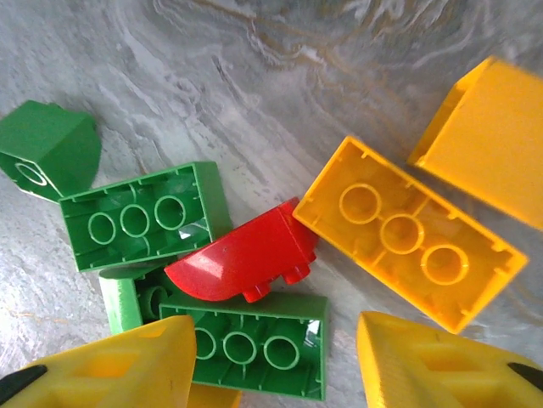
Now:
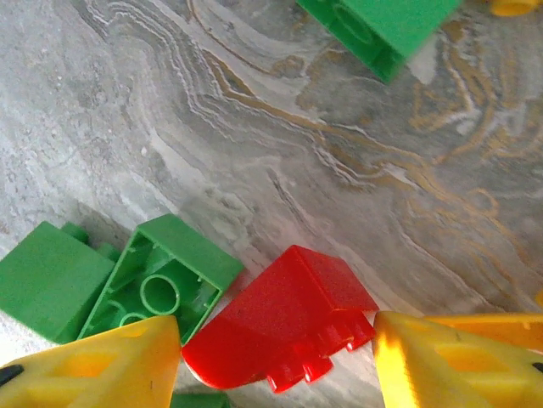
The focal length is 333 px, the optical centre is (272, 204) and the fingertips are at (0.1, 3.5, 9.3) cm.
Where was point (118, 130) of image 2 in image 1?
[99, 30]
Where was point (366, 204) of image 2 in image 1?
[286, 80]
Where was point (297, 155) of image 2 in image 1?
[234, 42]
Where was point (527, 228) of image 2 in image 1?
[409, 93]
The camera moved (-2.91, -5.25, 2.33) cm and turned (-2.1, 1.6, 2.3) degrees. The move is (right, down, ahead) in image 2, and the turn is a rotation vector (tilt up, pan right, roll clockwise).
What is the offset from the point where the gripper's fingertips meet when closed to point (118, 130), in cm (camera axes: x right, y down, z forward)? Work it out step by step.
Match in image 1: (99, 30)
Lens distortion: small
Without the rotation = (99, 30) rotated by (2.1, -1.6, -2.3) degrees = (76, 19)
Disparity in y = 19 - 130 = -111 px
Pixels from centre = 19 - 204 = -185 px
Depth = (focal length × move down - pixels from centre × move ahead) / disparity = (333 × (-5.25) - (-185) × 2.33) / (-111) = (-1748.25 - (-431.05)) / (-111) = -1317.2 / (-111) = 11.9 cm
Right of the camera = (x - centre x) × depth / focal length = (118 - 272) × 11.9 / 333 = -5.5 cm
Down from the camera = (y - centre y) × depth / focal length = (130 - 204) × 11.9 / 333 = -2.6 cm
Offset = (right, down, depth) - fingertips = (-5.5, -2.6, 11.9) - (0.1, 3.5, 9.3) = (-5.6, -6.1, 2.6) cm
Between the fingers? no
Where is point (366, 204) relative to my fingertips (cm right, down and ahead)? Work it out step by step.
Match in image 1: (286, 80)
Lens distortion: small
Without the rotation = (286, 80) rotated by (2.1, -1.6, -2.3) degrees = (272, 66)
Disparity in y = 66 - 204 = -138 px
Pixels from centre = 66 - 204 = -138 px
Depth = (focal length × move down - pixels from centre × move ahead) / disparity = (333 × (-5.25) - (-138) × 2.33) / (-138) = (-1748.25 - (-321.54)) / (-138) = -1426.71 / (-138) = 10.3 cm
Right of the camera = (x - centre x) × depth / focal length = (366 - 272) × 10.3 / 333 = 2.9 cm
Down from the camera = (y - centre y) × depth / focal length = (204 - 204) × 10.3 / 333 = 0.0 cm
Offset = (right, down, depth) - fingertips = (2.9, 0.0, 10.3) - (0.1, 3.5, 9.3) = (2.8, -3.5, 1.0) cm
Between the fingers? no
